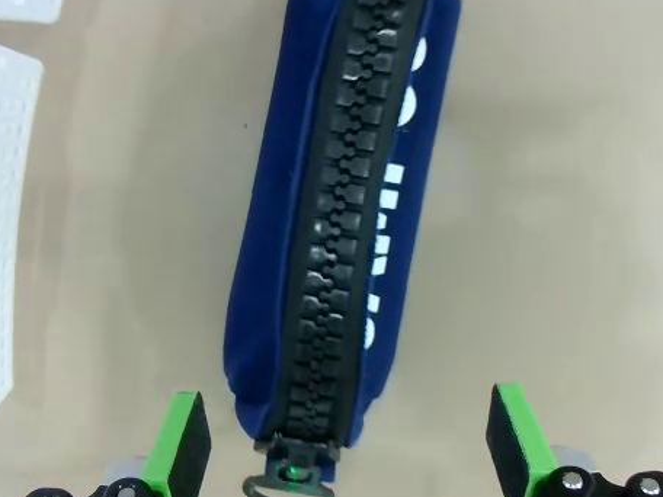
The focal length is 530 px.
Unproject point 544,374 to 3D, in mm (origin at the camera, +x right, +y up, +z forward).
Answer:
(113, -67, 261)

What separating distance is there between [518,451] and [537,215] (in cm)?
16.2

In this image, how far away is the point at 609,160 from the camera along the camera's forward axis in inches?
9.38

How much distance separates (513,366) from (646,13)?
201mm

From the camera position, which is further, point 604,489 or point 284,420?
point 284,420

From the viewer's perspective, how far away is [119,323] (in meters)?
0.263

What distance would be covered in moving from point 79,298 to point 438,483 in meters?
0.223

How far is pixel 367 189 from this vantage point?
0.499 feet

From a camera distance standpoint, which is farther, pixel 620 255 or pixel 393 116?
pixel 620 255

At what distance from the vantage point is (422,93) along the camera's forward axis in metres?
0.223

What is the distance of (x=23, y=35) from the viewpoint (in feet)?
0.768

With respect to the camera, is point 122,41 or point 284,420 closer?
point 284,420

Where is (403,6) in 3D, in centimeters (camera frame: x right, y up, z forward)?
(2.2, 7.3, 14.8)

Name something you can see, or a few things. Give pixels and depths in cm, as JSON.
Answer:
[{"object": "blue pouch", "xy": [336, 180], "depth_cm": 15.2}]

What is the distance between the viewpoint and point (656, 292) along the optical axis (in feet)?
0.821

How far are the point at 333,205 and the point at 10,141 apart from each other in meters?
0.179

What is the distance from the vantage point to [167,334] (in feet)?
0.863

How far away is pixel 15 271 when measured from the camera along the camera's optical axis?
0.259 m
